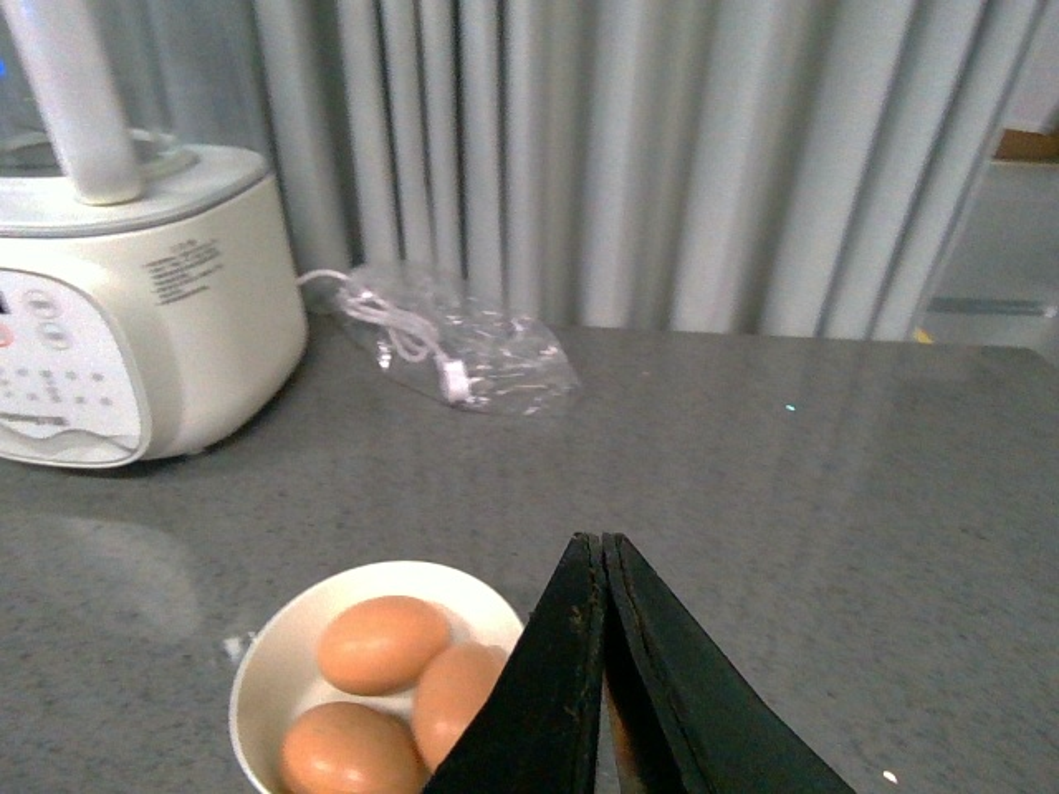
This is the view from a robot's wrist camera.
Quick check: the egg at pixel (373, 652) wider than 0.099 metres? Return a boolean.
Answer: False
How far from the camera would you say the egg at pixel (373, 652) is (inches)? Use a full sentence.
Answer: Along the camera's viewing axis, the egg at pixel (373, 652) is 11.2 inches out.
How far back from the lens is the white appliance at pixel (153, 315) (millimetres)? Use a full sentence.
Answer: The white appliance at pixel (153, 315) sits 374 millimetres from the camera.
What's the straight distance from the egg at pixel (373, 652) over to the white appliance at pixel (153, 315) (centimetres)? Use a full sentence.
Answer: As the crow flies, the egg at pixel (373, 652) to the white appliance at pixel (153, 315) is 23.5 centimetres.
